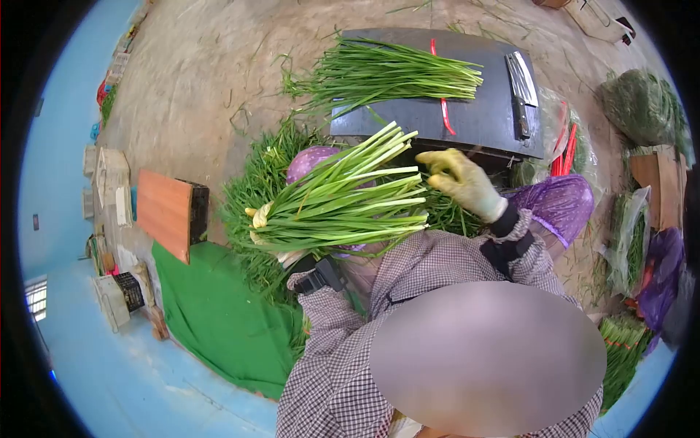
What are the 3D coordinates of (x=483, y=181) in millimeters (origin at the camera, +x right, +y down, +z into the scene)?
(200, -65, 322)

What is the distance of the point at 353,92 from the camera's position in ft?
1.686

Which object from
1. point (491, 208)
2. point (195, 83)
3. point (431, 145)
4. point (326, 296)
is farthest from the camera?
point (195, 83)

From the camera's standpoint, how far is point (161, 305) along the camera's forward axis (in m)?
1.172

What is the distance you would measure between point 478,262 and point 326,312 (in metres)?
0.321

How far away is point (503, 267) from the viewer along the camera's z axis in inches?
13.60

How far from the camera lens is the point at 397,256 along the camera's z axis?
1.456 feet

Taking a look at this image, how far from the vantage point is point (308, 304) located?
0.403 meters

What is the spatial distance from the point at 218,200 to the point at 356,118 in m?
0.871

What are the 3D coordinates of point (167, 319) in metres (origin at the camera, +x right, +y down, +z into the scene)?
(-1.576, 0.803, 1.173)

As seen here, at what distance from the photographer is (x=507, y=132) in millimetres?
459

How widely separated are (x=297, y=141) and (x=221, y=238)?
650 millimetres

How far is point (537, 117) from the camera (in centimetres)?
42.6

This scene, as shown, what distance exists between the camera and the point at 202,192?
89.2 centimetres

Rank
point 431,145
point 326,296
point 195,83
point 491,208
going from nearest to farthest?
1. point 491,208
2. point 326,296
3. point 431,145
4. point 195,83

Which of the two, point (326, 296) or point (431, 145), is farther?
point (431, 145)

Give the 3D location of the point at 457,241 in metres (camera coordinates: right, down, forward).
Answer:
(0.208, 0.044, 0.450)

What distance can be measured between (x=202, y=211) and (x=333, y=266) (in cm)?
92.9

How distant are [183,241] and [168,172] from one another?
689 millimetres

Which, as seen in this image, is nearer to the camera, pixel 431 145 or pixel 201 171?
pixel 431 145

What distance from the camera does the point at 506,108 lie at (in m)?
0.447

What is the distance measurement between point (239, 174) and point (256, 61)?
609 mm

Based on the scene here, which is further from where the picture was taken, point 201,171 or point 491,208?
point 201,171
